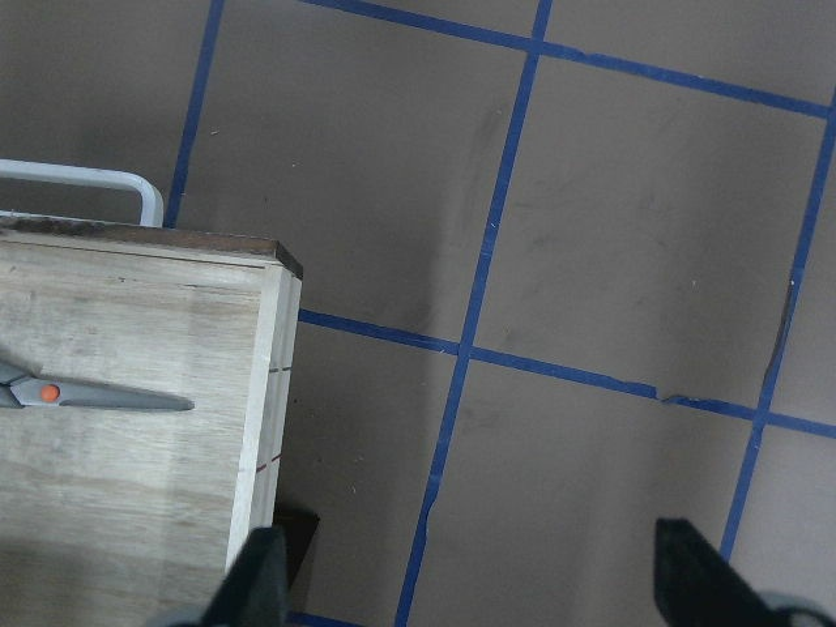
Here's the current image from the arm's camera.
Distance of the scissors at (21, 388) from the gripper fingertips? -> About 31.3 cm
